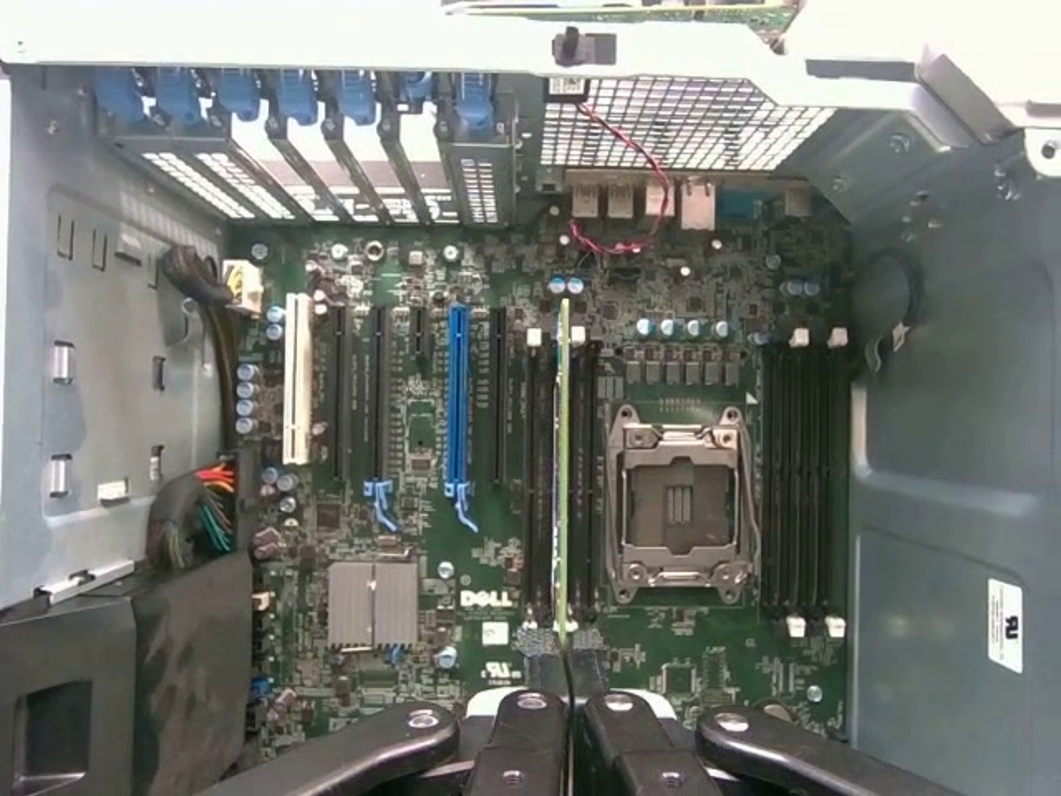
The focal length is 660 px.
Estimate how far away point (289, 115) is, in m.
0.227
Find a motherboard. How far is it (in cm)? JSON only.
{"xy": [488, 418], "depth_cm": 34.0}
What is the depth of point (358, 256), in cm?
34.2
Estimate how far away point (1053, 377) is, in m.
0.214
